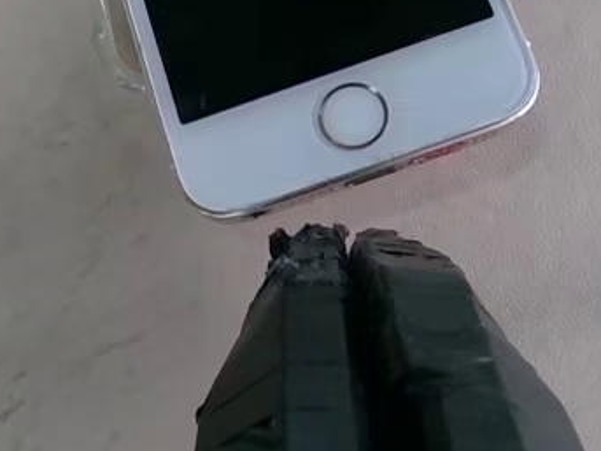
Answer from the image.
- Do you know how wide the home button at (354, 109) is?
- 1.1cm
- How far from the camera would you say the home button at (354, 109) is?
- 11.0cm
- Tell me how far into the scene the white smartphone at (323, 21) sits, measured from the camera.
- 11.2cm
